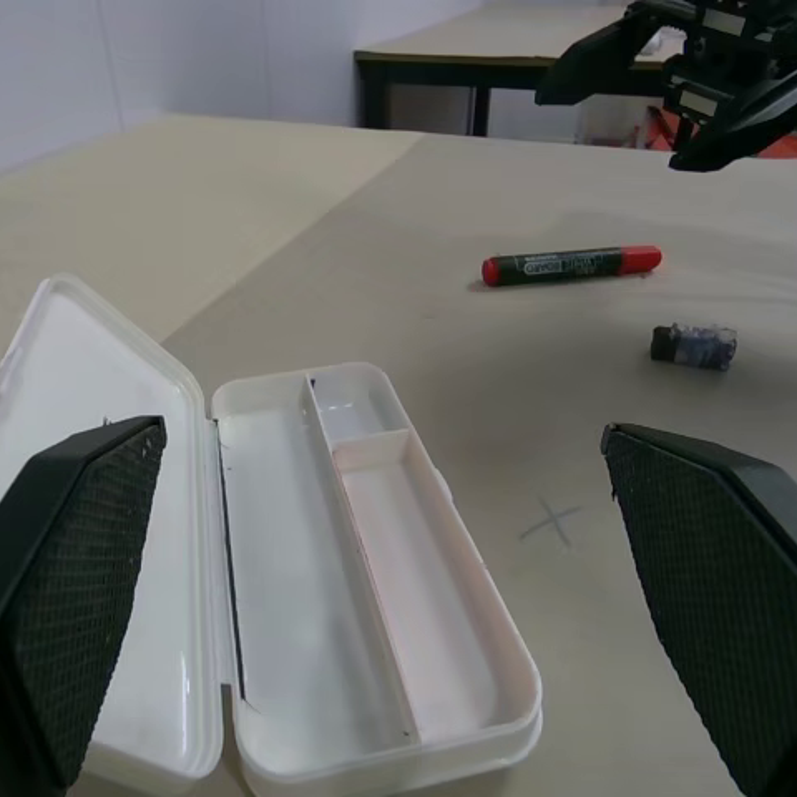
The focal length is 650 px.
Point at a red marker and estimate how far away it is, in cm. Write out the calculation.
Location: (570, 263)
Endpoints: (481, 273), (660, 259)
Apparent size = √((660 − 481)² + (273 − 259)²) = 180 px
True size ≈ 12.9 cm
Distance from the camera = focal length × true size / apparent size = 650 × 12.9 / 180 = 46.6 cm
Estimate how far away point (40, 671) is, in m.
0.062
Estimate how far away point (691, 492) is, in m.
0.078
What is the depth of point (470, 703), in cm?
21.2
